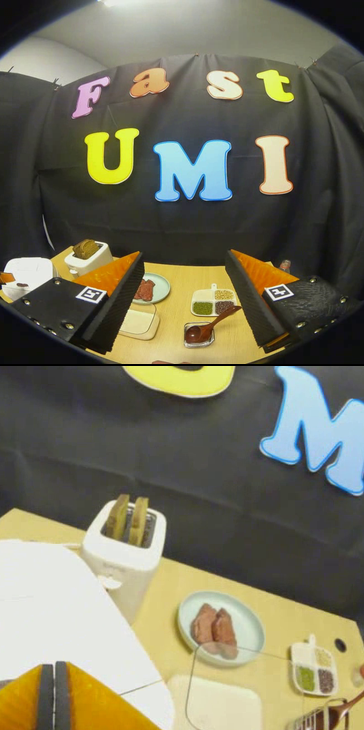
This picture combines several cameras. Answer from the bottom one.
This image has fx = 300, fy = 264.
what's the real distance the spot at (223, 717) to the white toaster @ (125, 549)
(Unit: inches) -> Approximately 15.5 in.
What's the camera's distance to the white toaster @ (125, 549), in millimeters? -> Approximately 491 mm.
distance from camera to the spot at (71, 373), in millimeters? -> Approximately 624 mm.
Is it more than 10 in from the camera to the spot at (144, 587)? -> Yes.
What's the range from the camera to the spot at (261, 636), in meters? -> Approximately 0.657 m.
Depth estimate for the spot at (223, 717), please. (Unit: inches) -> Approximately 17.6 in.
